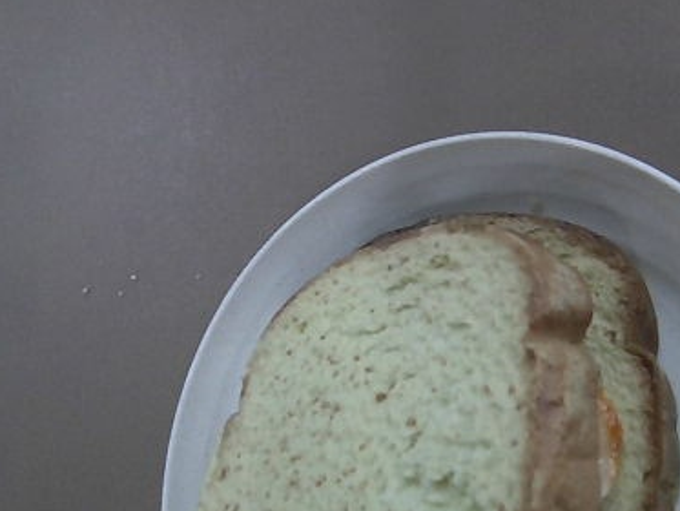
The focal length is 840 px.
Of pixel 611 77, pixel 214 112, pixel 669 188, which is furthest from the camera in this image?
pixel 214 112

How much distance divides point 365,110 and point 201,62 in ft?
0.298

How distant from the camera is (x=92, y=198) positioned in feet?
1.238

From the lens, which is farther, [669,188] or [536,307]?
[669,188]

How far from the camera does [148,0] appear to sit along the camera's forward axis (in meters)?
0.386

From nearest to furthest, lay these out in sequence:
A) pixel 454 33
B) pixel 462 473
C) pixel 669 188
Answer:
pixel 462 473 < pixel 669 188 < pixel 454 33

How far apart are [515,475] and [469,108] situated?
0.152 m

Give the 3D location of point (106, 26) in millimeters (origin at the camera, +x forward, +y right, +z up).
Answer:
(400, -104, 102)

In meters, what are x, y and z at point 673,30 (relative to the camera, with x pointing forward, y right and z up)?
(0.237, 0.095, 0.065)

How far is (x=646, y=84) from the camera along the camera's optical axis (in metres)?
0.238

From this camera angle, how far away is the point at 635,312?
0.203 m

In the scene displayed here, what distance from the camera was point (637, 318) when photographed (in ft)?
0.664

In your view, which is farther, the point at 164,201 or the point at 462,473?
the point at 164,201

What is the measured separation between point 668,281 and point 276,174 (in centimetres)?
15.7

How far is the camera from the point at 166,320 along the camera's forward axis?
1.090 feet

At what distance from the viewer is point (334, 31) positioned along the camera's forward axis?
1.037ft

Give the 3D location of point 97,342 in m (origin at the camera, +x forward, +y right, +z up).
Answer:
(0.353, -0.097, -0.035)

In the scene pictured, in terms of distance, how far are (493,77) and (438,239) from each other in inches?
3.84

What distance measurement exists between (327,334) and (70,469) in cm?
18.7

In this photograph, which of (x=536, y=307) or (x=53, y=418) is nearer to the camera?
(x=536, y=307)

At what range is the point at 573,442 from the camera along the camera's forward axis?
14.6 centimetres

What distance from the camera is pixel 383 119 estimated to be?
29.3cm
